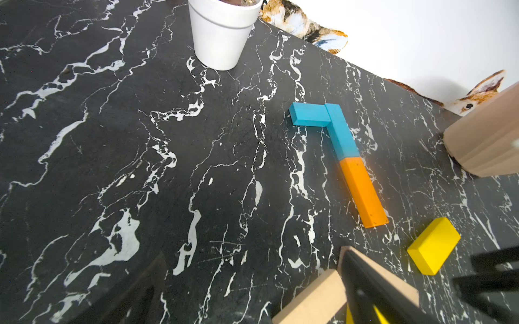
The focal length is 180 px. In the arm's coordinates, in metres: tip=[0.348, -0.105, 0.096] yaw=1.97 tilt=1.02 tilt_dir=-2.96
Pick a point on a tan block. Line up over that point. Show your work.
Tan block: pixel (311, 303)
Spot straight below the gripper: (223, 263)
Offset right in the image ≈ 0.077 m
Offset up in the image ≈ -0.029 m
Image right, in the arm's axes = (cos(yaw), sin(yaw)) = (cos(1.97), sin(1.97)) = (-0.389, 0.921)
Image up, in the arm's axes = (-sin(yaw), cos(yaw)) = (-0.921, -0.389)
Move = offset right × image right + offset up × image up = 0.077 × (-0.389, 0.921) + (-0.029) × (-0.921, -0.389) = (-0.003, 0.082) m
Goal = tip + move = (0.348, -0.105) + (-0.003, 0.082) = (0.345, -0.023) m
Distance to move = √((-0.003)² + 0.082²) = 0.082 m
Already lined up (within 0.02 m)? 0.082 ≥ 0.02, so no
